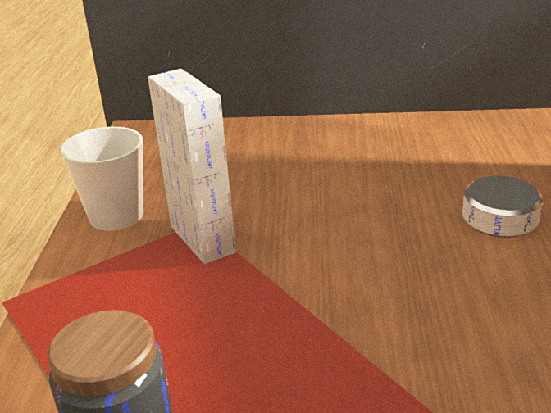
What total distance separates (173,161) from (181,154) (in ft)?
0.11

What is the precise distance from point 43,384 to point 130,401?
0.775 feet

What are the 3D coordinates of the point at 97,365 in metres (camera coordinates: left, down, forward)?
(0.103, 0.093, 0.421)

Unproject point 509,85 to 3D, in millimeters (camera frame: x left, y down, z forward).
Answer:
(-344, -178, 1042)

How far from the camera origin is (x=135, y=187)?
81.8 centimetres

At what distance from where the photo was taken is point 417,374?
2.003ft

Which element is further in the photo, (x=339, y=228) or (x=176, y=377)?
(x=339, y=228)

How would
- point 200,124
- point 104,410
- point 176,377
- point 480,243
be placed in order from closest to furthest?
point 104,410, point 176,377, point 200,124, point 480,243

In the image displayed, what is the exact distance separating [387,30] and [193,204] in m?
0.44

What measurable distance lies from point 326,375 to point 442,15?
591 mm

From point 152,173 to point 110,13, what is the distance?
24.5cm

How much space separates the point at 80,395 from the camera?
41.9 cm

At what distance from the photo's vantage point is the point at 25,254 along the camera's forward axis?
2.26 meters

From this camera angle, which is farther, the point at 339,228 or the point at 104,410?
the point at 339,228

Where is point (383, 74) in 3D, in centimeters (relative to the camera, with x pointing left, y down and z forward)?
(-15.8, -19.2, 104.2)

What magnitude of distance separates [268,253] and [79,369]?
376 millimetres

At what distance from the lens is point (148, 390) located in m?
0.43

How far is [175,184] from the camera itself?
76.3 cm

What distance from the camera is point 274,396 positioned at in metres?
0.60

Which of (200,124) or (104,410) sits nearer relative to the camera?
(104,410)

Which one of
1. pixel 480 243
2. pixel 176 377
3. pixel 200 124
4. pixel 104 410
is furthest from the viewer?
pixel 480 243

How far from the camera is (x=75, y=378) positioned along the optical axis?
1.357ft

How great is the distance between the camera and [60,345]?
43.8 cm
